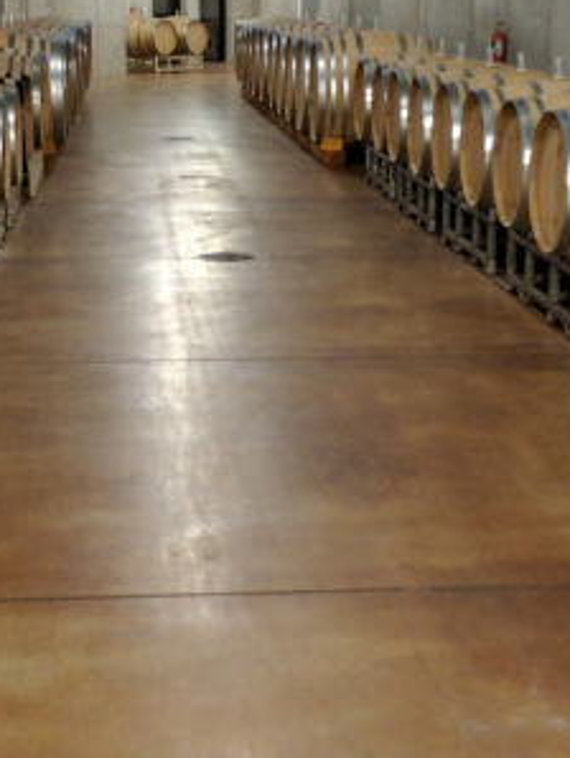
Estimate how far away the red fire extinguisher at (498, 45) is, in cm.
1060.9
